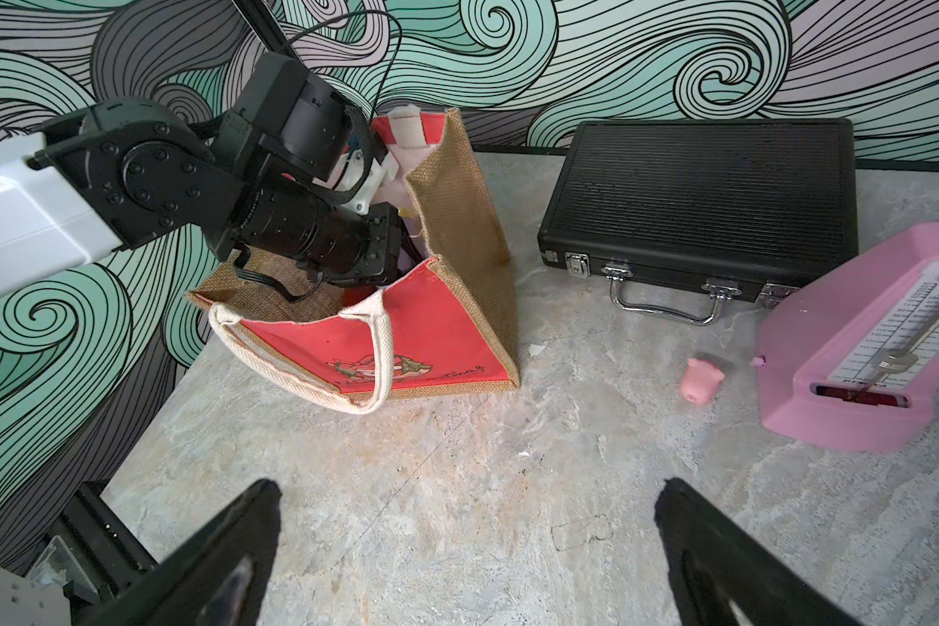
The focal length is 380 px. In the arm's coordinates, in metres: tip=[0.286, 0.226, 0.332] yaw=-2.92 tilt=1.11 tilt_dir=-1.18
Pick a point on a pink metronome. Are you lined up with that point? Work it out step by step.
Pink metronome: pixel (867, 337)
Going straight down, the gripper lands at: (570, 556)
Error right in the picture ≈ 0.222 m
Error up in the picture ≈ 0.110 m
Picture right, in the arm's axes = (cos(yaw), sin(yaw)) = (cos(-2.92), sin(-2.92)) = (-0.976, -0.220)
Picture up, in the arm's axes = (-sin(yaw), cos(yaw)) = (0.220, -0.976)
Move = error right × picture right + error up × picture up = 0.222 × (-0.976, -0.220) + 0.110 × (0.220, -0.976) = (-0.192, -0.156) m
Target = tip + move = (0.286, 0.226) + (-0.192, -0.156) = (0.094, 0.070) m
Distance to move = √((-0.192)² + (-0.156)²) = 0.247 m
Lined up (within 0.02 m)? 0.247 ≥ 0.02, so no
